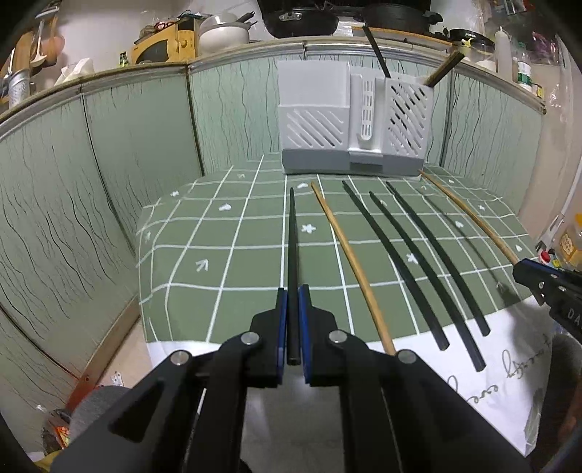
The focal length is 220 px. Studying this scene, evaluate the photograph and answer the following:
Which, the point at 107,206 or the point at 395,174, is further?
the point at 107,206

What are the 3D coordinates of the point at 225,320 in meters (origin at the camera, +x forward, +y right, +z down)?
(0.147, -0.046, 0.056)

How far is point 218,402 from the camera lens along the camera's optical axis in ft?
0.154

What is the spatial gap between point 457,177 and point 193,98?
887 millimetres

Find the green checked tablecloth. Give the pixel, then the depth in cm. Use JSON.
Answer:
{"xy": [236, 262], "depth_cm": 19.3}

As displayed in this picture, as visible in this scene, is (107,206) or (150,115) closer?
(107,206)

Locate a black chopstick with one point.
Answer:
[292, 247]

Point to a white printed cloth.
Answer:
(473,378)

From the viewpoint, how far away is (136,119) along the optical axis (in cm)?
48.3

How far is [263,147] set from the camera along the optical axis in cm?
73.9

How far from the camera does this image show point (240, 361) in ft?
0.216

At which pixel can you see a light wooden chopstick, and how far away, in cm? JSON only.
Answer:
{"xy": [349, 255], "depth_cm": 19.0}

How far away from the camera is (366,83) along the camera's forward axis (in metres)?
0.247

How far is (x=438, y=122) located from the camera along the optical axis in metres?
0.502

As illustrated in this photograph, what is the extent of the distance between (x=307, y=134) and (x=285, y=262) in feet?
0.694

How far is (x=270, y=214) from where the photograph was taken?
0.823ft

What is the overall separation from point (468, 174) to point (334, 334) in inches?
31.03

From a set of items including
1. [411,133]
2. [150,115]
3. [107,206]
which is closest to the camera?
[411,133]

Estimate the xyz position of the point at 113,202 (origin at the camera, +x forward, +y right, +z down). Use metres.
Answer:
(0.484, -0.508, -0.111)

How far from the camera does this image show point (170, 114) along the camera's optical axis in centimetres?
61.3

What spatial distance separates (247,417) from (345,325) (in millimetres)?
89
